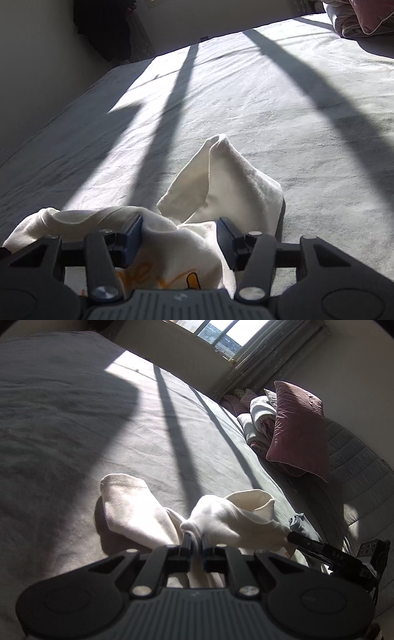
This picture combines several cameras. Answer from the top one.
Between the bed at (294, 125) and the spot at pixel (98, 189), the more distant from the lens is the spot at pixel (98, 189).
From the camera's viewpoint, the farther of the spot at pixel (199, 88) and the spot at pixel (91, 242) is the spot at pixel (199, 88).
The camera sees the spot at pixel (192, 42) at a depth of 2.382 metres.
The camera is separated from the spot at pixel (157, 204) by 0.312 metres.
